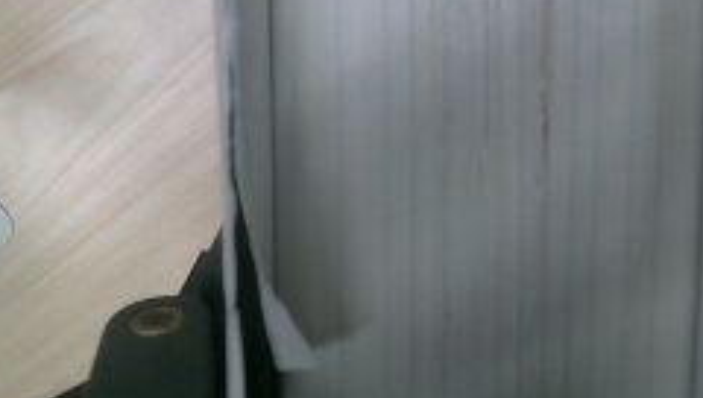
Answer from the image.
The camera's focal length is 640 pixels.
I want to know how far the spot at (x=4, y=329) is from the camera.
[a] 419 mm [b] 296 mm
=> [b] 296 mm
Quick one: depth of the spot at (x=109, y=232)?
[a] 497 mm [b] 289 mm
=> [b] 289 mm
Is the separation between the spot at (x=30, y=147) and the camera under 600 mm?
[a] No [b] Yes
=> [b] Yes
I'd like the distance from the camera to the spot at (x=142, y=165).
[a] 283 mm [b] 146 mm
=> [a] 283 mm
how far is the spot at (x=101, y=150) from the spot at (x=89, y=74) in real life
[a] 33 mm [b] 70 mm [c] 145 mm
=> [a] 33 mm
